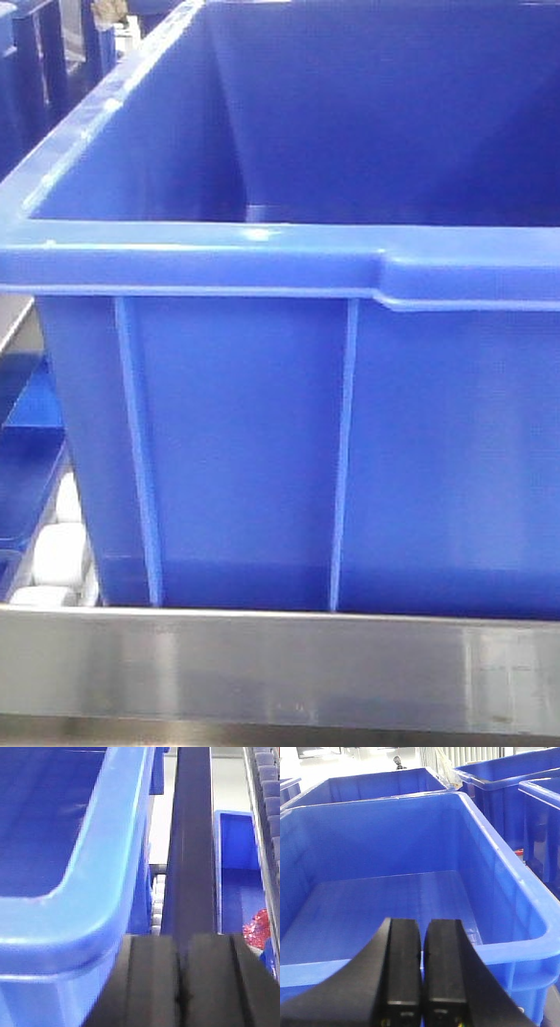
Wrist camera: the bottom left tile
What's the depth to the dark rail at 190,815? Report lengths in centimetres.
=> roughly 44.9 centimetres
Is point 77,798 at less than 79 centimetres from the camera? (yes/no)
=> yes
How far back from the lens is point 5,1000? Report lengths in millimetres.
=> roughly 162 millimetres
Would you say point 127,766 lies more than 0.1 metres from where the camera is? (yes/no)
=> yes
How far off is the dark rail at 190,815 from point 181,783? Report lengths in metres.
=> roughly 0.063 metres
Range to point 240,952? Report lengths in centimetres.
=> roughly 10.1 centimetres
